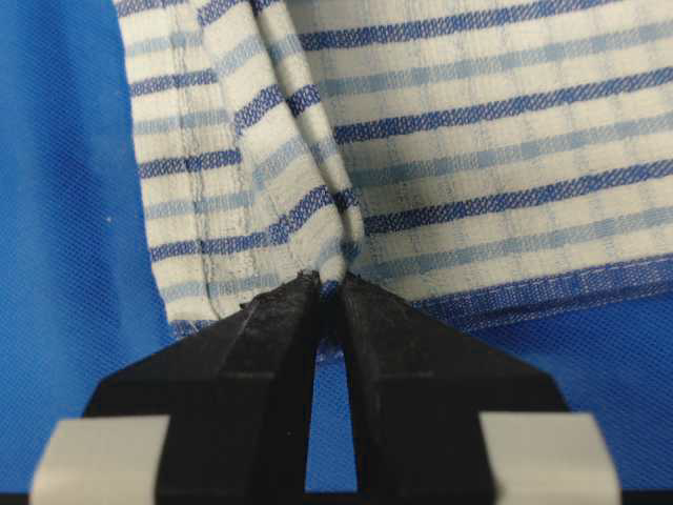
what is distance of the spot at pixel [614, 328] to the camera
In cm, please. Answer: Approx. 19.6 cm.
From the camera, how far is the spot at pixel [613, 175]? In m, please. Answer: Approx. 0.191 m.
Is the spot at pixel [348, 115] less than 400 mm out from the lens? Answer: Yes.
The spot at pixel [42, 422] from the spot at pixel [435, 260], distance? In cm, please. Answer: Approx. 12.5 cm.
